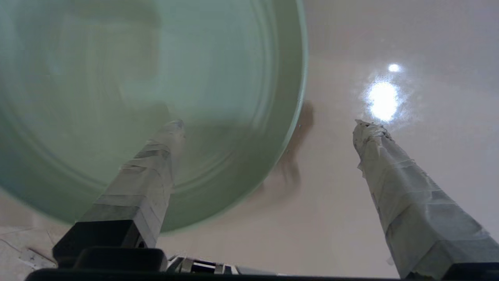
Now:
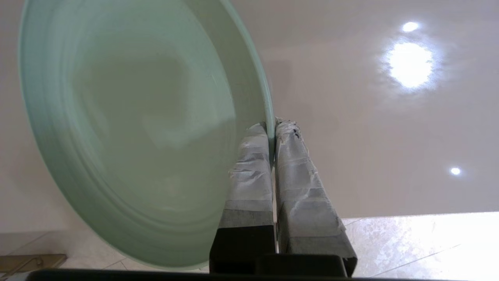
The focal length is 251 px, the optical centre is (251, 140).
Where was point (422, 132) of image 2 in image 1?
[487, 223]
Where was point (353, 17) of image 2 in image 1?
[469, 69]
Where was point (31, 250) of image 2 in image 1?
out of view
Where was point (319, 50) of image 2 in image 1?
[412, 97]
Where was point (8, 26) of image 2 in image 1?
out of view
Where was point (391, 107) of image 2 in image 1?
[466, 186]
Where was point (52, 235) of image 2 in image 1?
out of view
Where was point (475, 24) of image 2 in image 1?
out of view
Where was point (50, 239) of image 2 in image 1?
out of view
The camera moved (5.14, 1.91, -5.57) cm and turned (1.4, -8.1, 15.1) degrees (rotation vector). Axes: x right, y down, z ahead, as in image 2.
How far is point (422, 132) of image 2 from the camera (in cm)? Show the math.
In image 1: (487, 223)
Lens distortion: small
Corrected for the turn = (487, 223) rotated by (-1.4, 8.1, -15.1) degrees = (584, 163)
Parallax in x = 584 - 422 = 162 px
Pixels from centre = 584 - 251 = 333 px
Depth = (focal length × move right - pixels from centre × move ahead) / parallax = (251 × 5.14 - 333 × (-5.57)) / 162 = (1290.14 - (-1854.81)) / 162 = 3144.95 / 162 = 19.4 cm
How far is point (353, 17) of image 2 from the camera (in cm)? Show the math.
In image 1: (469, 69)
Lens distortion: small
Corrected for the turn = (469, 69) rotated by (-1.4, 8.1, -15.1) degrees = (506, 0)
Parallax in x = 506 - 353 = 153 px
Pixels from centre = 506 - 251 = 255 px
Depth = (focal length × move right - pixels from centre × move ahead) / parallax = (251 × 5.14 - 255 × (-5.57)) / 153 = (1290.14 - (-1420.35)) / 153 = 2710.49 / 153 = 17.7 cm
